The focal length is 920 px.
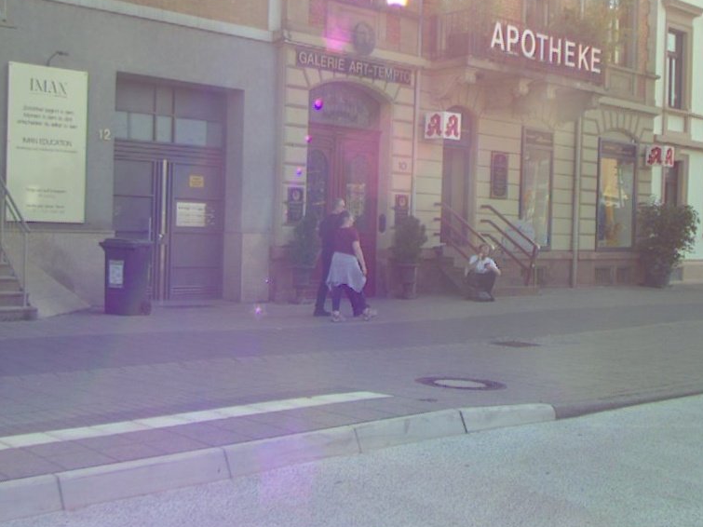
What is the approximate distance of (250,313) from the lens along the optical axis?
1380 centimetres

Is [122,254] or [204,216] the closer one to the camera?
[122,254]

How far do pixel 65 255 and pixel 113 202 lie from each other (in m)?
1.52

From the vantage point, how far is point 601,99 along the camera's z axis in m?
21.6

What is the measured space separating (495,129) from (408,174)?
3.09 meters

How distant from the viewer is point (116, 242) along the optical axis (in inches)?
501

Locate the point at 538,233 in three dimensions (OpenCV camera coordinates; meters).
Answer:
(4.37, -0.69, 22.30)

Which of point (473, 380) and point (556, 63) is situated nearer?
point (473, 380)

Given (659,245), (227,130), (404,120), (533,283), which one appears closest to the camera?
(227,130)

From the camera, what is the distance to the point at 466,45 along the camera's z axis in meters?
18.3

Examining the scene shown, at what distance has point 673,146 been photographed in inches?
960

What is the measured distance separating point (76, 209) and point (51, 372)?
627 centimetres

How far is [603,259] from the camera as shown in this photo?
23.5 meters

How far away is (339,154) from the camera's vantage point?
57.6ft

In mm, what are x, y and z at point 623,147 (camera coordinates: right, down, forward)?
(6795, -2831, 23970)

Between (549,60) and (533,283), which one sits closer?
(549,60)

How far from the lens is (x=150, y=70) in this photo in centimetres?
1442

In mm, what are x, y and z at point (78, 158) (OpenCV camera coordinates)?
(-4117, -1507, 13558)

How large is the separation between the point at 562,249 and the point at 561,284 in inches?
31.9

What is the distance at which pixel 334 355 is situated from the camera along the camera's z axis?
32.0ft

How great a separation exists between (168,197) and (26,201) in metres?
2.88

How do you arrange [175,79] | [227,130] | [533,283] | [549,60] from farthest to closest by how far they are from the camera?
[533,283] > [549,60] > [227,130] > [175,79]

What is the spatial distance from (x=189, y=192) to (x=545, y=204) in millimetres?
9803
